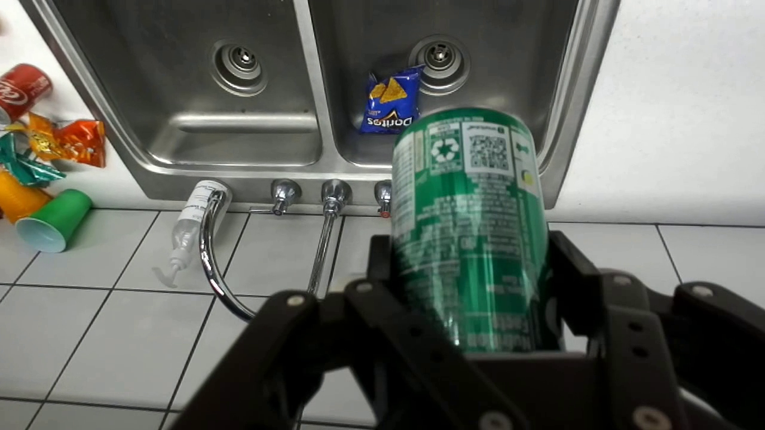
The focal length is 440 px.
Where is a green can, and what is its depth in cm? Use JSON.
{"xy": [469, 233], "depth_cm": 13.7}
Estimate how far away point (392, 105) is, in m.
0.76
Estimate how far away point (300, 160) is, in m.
0.80
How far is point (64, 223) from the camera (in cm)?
86.5
